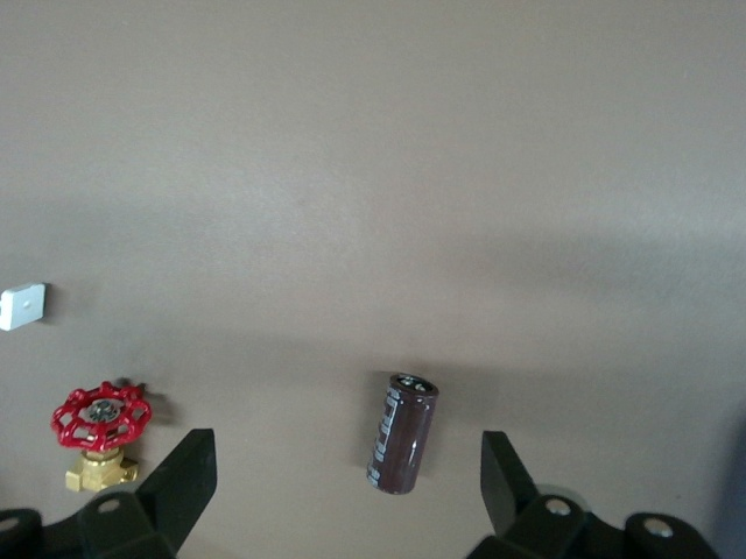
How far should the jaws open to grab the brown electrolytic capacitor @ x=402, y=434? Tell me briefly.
Roughly 27 millimetres.
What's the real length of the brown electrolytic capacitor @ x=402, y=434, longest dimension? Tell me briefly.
Maybe 67 millimetres.
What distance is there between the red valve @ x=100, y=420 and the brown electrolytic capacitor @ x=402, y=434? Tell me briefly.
It comes to 176 millimetres.
